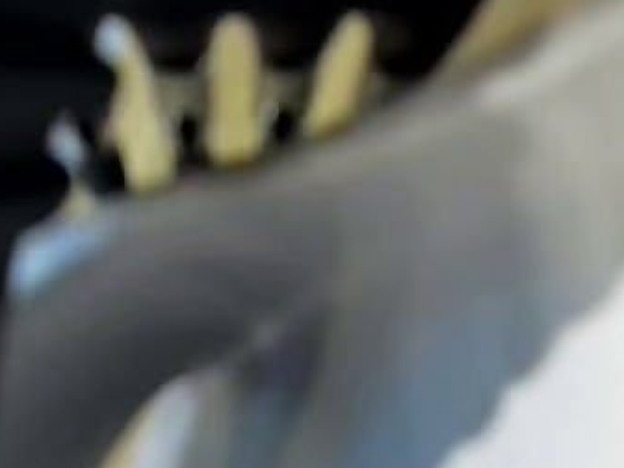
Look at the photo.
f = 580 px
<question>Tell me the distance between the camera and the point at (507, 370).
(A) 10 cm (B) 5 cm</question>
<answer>(A) 10 cm</answer>
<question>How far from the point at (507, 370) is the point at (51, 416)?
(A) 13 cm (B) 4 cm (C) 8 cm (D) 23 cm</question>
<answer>(C) 8 cm</answer>
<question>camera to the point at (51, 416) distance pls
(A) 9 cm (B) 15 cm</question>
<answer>(A) 9 cm</answer>
